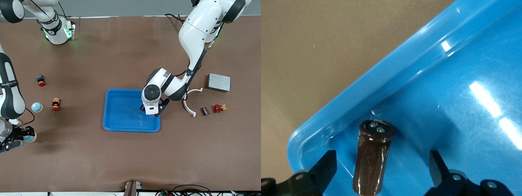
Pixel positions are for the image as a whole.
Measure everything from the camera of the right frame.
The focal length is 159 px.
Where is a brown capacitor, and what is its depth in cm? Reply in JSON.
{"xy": [372, 158], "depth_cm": 12.4}
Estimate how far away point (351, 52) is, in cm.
13.6
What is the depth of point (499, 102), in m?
0.12
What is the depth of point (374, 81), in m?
0.10
